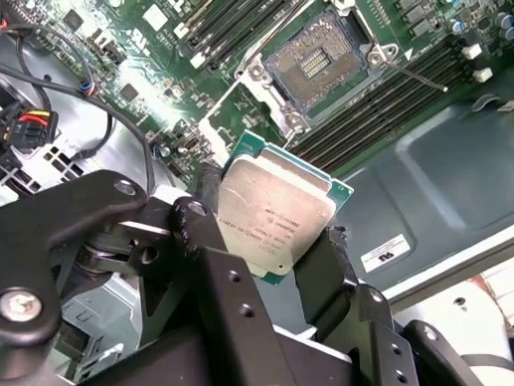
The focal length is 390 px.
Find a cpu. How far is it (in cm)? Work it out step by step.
Location: (275, 213)
Opposite edges: (220, 182), (315, 238)
Apparent span = √((315 − 220)² + (238 − 182)²) = 110 px
Physical span ≈ 4.1 cm
Depth = focal length × physical span / apparent span = 390 × 4.1 / 110 = 14.5 cm
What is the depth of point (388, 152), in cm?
31.8
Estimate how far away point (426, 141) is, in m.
0.30
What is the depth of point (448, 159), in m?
0.27
